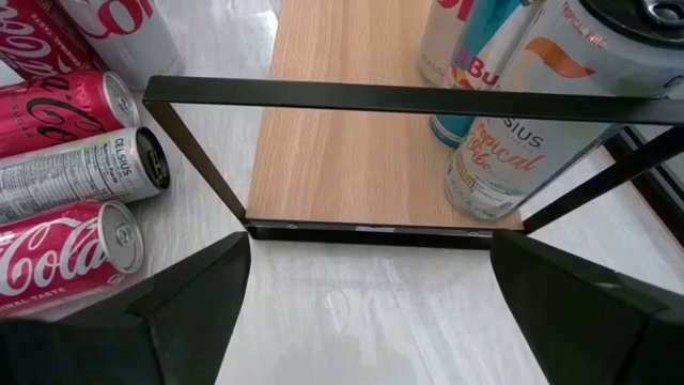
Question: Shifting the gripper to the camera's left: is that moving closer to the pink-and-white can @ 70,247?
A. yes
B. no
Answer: A.

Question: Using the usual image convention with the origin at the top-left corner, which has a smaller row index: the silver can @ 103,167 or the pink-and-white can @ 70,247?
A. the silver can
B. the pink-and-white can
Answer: A.

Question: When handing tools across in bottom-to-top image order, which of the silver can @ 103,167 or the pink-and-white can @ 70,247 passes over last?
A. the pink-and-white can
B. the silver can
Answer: B.

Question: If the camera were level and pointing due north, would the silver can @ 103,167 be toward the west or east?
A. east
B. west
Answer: B.

